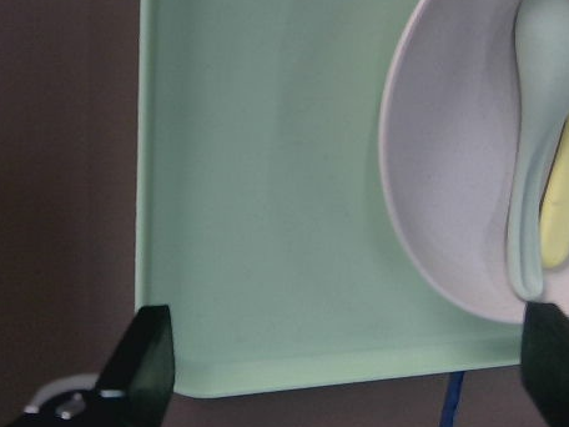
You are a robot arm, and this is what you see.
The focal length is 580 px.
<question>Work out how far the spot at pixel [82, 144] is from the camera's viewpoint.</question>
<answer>22.3 cm from the camera.</answer>
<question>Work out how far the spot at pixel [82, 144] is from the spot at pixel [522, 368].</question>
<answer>Best guess: 16.9 cm.</answer>
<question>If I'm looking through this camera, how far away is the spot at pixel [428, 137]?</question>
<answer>It's about 25.7 cm away.</answer>
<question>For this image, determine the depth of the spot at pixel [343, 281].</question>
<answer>Close to 27.8 cm.</answer>
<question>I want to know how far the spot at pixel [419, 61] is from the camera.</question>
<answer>The depth is 23.6 cm.</answer>
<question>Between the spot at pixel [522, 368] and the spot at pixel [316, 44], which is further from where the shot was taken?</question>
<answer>The spot at pixel [316, 44], it's more distant.</answer>
